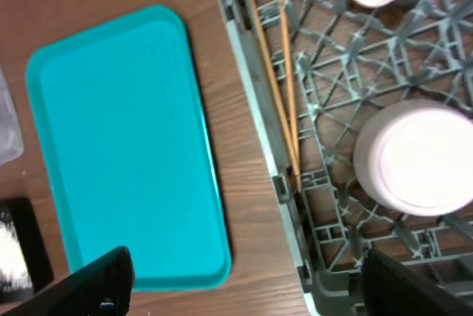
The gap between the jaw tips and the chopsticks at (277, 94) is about 28.1 cm.
